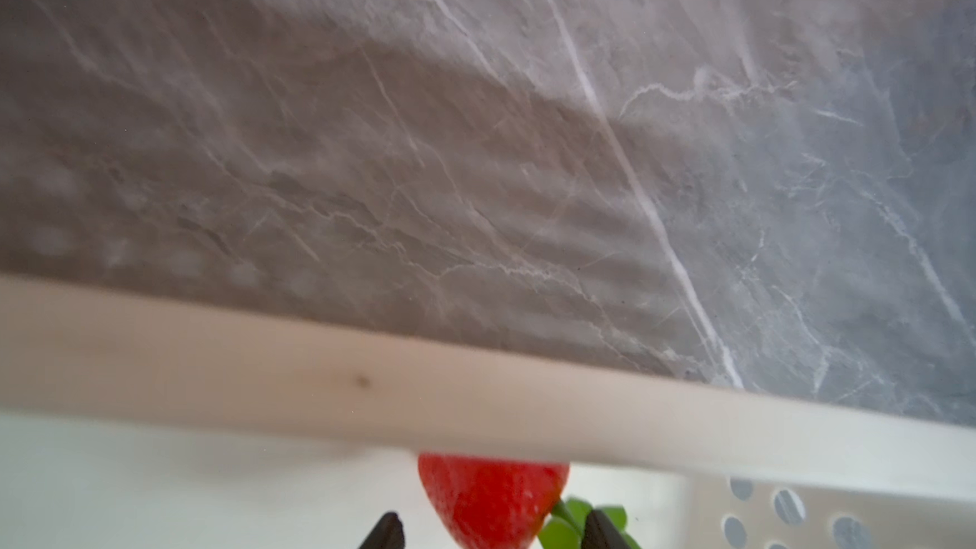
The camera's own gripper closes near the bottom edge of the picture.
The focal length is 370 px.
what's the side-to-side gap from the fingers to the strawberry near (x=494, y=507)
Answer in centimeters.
0.1 cm left
